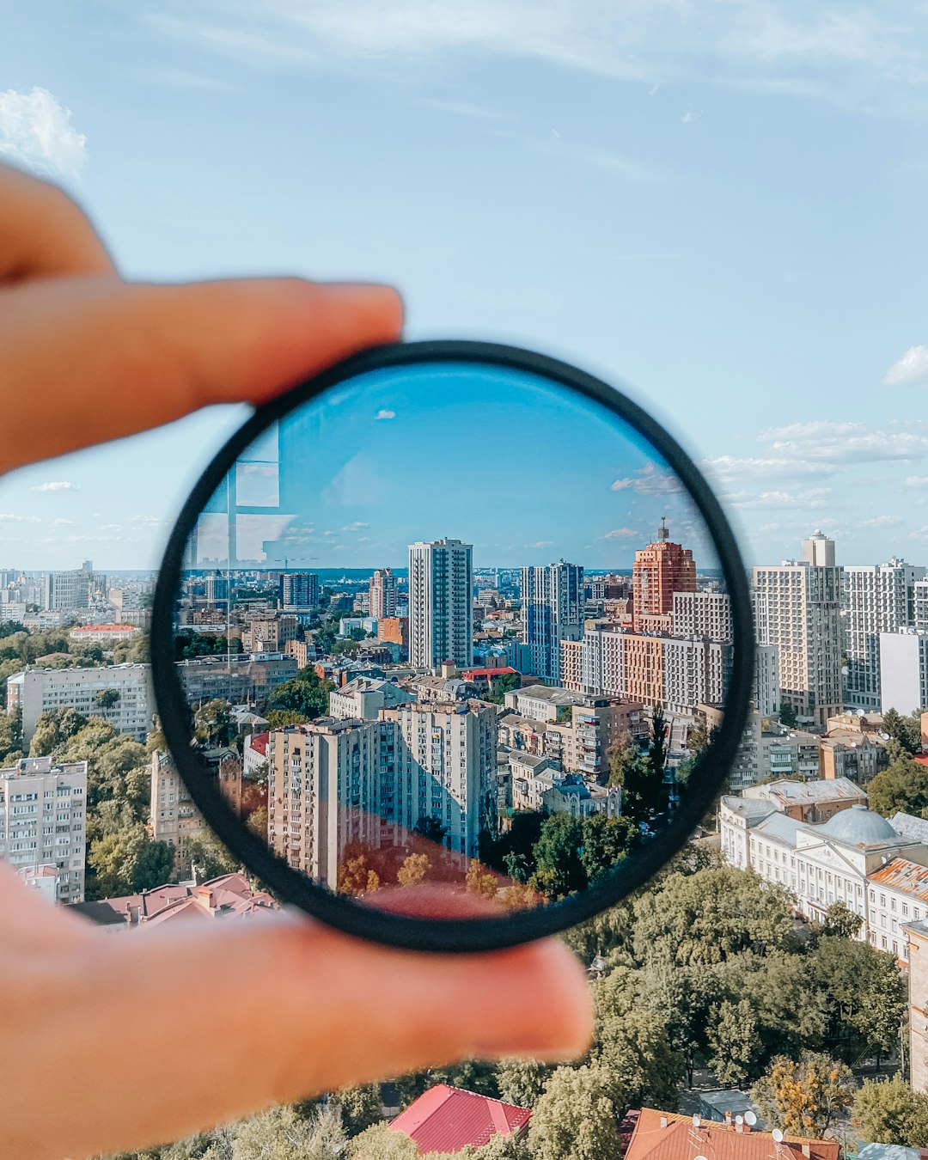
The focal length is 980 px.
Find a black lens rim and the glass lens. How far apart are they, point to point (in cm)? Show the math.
Black lens rim: pixel (406, 924), depth ≈ 11.0 cm
Glass lens: pixel (448, 640), depth ≈ 12.5 cm
Gap across the image ≈ 3.1 cm
Depth gap = 12.5 − 11.0 = 1.5 cm
Distance = √(gap across the image² + depth gap²) = √(3.1² + 1.5²) = 3.4 cm
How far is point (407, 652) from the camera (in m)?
0.12
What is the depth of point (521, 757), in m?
0.12
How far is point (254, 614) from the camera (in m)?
0.11
